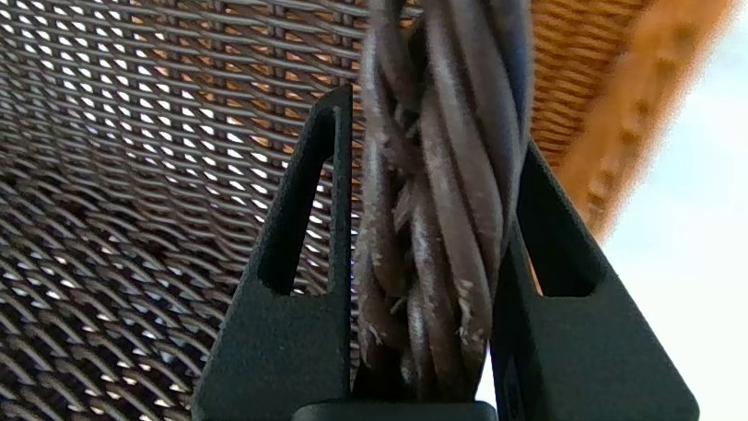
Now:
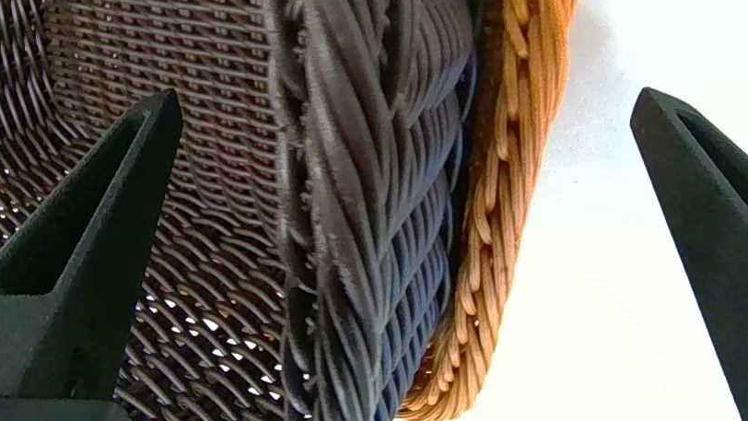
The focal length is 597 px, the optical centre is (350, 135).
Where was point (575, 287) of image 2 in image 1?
[644, 252]
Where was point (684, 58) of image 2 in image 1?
out of view
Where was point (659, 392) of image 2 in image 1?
[698, 363]
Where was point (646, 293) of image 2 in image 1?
[710, 267]
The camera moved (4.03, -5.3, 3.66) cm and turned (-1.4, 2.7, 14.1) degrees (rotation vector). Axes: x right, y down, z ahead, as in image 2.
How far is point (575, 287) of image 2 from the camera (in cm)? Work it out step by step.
In image 1: (644, 252)
Lens distortion: small
Without the rotation = (644, 252) rotated by (1.4, -2.7, -14.1) degrees = (626, 165)
Disparity in y = 165 - 287 = -122 px
Pixels from centre = 165 - 135 = 30 px
Depth = (focal length · move down - pixels from centre · move ahead) / disparity = (597 · (-5.3) - 30 · 3.66) / (-122) = (-3164.1 - 109.8) / (-122) = -3273.9 / (-122) = 26.8 cm
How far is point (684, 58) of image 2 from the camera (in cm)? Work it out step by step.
In image 1: out of view, so can't triangulate
Depth ≈ 21.1 cm
